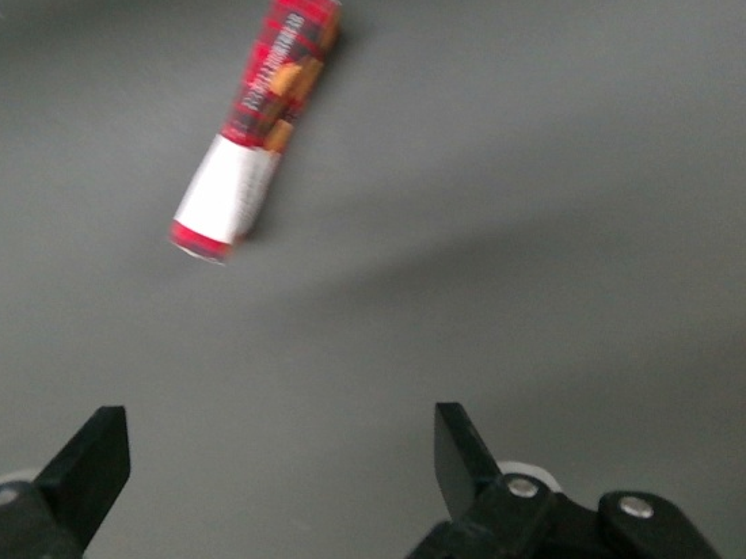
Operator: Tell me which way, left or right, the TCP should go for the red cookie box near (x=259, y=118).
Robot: Left
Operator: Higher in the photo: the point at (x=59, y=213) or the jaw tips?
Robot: The point at (x=59, y=213)
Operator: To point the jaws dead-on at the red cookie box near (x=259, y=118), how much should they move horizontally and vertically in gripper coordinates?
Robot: Left by 2.7 cm / up by 10.2 cm
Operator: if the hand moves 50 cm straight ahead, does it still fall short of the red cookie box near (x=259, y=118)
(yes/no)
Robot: No
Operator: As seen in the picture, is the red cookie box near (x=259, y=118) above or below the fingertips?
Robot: Above
